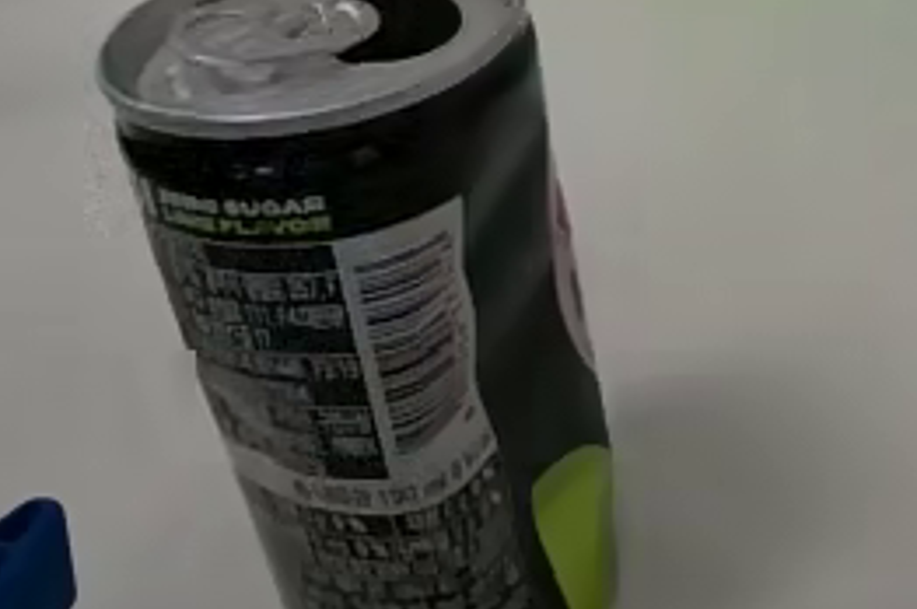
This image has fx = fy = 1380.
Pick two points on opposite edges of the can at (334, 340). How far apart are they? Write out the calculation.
Real size ~ 5.0 cm
Edge pixels: (200, 382), (572, 268)
Size in pixels = sqrt((572 - 200)**2 + (382 - 268)**2) = 389 px
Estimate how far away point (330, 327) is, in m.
0.157
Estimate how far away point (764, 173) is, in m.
0.311
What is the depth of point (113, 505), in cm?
24.6
